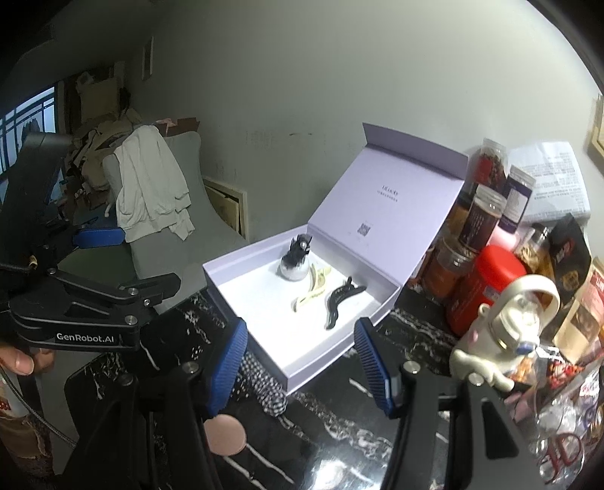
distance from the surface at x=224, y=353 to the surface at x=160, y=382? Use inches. 1.2
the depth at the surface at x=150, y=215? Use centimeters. 74.1
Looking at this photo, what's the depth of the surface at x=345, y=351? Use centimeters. 30.9
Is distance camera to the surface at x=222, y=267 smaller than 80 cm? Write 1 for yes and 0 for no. 1
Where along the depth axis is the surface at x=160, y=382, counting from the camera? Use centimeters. 6.7
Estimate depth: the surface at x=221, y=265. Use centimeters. 37.0
